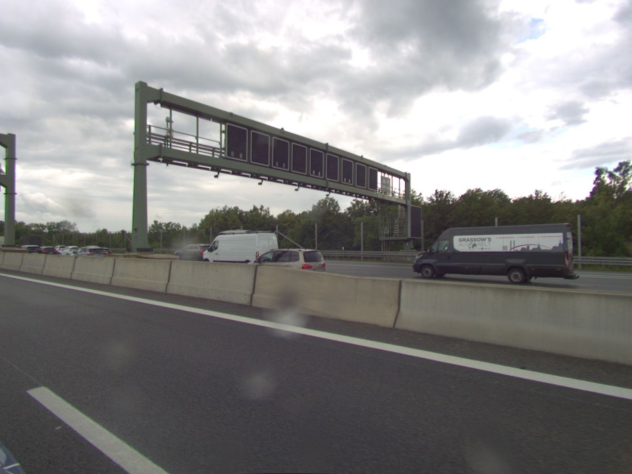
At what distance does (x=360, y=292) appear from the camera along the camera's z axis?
7235 millimetres

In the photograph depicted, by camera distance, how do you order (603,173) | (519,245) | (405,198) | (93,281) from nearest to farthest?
(93,281) → (519,245) → (405,198) → (603,173)

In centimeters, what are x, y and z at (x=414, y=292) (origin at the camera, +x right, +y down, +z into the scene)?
(162, 90, 662)

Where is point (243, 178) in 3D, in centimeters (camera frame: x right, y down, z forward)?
(-439, -343, 2359)

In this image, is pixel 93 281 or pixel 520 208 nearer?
pixel 93 281

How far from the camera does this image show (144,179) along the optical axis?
16821mm

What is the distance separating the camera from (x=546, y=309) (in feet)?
17.9

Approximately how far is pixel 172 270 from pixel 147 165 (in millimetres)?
7973

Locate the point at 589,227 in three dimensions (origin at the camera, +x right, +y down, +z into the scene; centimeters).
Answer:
(3720, -125, 5611)

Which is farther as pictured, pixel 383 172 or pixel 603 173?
pixel 603 173

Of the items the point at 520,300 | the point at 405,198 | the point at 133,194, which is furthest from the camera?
the point at 405,198

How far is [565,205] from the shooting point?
62451mm

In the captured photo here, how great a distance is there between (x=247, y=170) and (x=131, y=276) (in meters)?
10.8

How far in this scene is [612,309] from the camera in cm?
508

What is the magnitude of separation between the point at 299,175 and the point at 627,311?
72.2 ft

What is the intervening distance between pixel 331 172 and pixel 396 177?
11.1m

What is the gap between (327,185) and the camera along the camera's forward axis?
2767 centimetres

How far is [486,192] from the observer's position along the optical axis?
6566 centimetres

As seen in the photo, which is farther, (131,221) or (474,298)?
(131,221)

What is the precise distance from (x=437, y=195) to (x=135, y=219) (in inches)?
2362

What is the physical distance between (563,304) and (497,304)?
793 mm

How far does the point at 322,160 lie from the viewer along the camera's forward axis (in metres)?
27.4

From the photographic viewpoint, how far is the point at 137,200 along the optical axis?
1663cm
